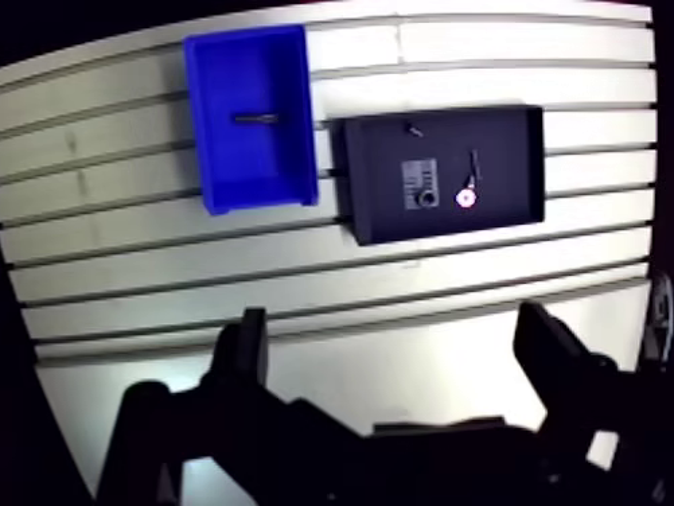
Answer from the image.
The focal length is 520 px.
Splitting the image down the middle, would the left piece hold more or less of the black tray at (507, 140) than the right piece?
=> less
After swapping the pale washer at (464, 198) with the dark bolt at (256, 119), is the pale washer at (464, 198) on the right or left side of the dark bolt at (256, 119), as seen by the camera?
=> left
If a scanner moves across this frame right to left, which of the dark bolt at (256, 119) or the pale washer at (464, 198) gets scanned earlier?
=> the pale washer
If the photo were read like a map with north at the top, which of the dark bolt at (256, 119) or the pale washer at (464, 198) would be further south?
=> the pale washer
